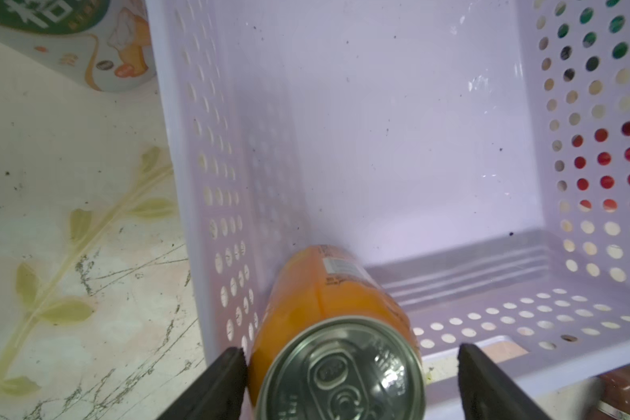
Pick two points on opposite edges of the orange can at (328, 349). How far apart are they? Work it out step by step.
True span: about 5.5 cm
Edges: (253, 349), (418, 350)
Span in pixels = sqrt((418 - 253)^2 + (350 - 349)^2) = 165 px
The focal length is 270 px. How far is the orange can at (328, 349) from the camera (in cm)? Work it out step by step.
Depth = focal length * true span / span in pixels = 270 * 5.5 / 165 = 9.0 cm
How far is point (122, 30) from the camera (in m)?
0.137
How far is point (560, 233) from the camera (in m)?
0.217
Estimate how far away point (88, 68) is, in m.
0.140
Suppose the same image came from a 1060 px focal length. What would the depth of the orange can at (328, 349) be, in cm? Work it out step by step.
Depth = focal length * true span / span in pixels = 1060 * 5.5 / 165 = 35.3 cm
